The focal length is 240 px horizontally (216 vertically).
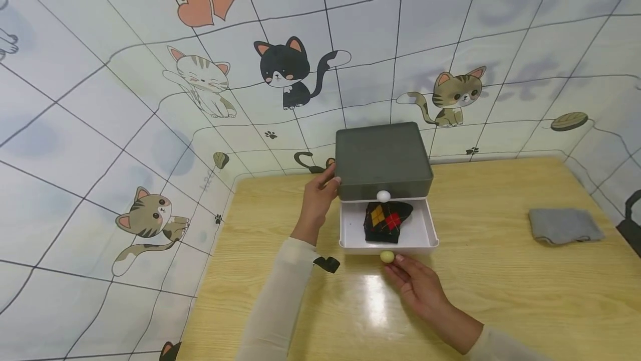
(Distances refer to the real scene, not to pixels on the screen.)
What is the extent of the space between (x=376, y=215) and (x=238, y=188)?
49.8cm

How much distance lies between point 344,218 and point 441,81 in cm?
41.5

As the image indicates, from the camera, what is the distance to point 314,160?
0.748 m

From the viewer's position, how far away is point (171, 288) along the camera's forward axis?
0.541 metres

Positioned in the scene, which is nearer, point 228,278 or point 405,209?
point 405,209

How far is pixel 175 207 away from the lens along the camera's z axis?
56.5 centimetres

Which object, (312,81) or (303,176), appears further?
(303,176)

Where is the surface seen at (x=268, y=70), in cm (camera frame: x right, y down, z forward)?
(-10.0, -25.8, 49.7)

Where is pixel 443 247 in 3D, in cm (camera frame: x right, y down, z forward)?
(31.1, 17.9, 58.1)

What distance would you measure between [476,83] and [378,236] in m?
0.438

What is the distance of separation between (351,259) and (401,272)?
13.4 cm

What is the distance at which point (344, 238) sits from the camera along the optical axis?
570mm

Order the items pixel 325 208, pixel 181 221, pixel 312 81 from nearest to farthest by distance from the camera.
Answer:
pixel 325 208, pixel 312 81, pixel 181 221

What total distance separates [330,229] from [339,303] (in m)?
0.214

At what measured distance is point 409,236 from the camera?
0.534 m

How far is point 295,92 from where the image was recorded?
0.546m

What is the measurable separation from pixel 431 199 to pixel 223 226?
62.2 cm

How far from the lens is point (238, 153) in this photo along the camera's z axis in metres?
0.743

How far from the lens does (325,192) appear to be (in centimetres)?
48.2

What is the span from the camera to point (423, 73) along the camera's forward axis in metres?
0.516

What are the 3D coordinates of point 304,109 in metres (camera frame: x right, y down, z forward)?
(-0.031, -0.196, 0.580)

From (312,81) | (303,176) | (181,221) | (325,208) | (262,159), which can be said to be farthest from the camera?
(303,176)
